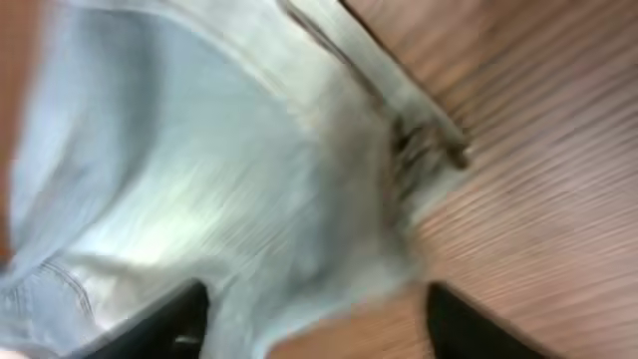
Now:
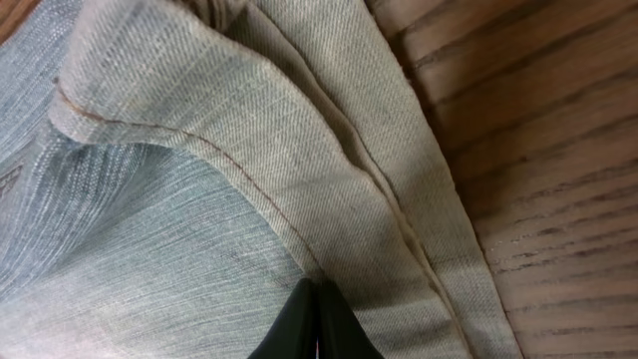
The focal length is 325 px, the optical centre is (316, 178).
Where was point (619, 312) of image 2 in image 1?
[454, 15]
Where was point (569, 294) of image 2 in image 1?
[421, 19]
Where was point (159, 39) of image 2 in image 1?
out of view
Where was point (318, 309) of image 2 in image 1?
on the gripper
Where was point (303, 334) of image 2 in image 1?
on the gripper
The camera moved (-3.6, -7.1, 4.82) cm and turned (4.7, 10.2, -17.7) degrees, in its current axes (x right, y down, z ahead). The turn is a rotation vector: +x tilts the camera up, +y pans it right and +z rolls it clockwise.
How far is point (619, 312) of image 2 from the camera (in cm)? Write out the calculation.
Same point in image 1: (454, 15)
Lens distortion: small
Corrected for the turn = (454, 15) rotated by (-4.7, -10.2, 17.7) degrees = (422, 92)
Shift in y = 92 - 312 = -220 px
Pixels from centre = 92 - 178 = -86 px
Depth = (focal length * move down - pixels from centre * move ahead) / shift = (325 * (-7.1) - (-86) * 4.82) / (-220) = (-2307.5 - (-414.52)) / (-220) = -1892.98 / (-220) = 8.6 cm
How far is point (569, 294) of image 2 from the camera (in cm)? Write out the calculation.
Same point in image 1: (421, 19)
Lens distortion: small
Corrected for the turn = (421, 19) rotated by (-4.7, -10.2, 17.7) degrees = (394, 85)
Shift in y = 85 - 294 = -209 px
Pixels from centre = 85 - 178 = -93 px
Depth = (focal length * move down - pixels from centre * move ahead) / shift = (325 * (-7.1) - (-93) * 4.82) / (-209) = (-2307.5 - (-448.26)) / (-209) = -1859.24 / (-209) = 8.9 cm
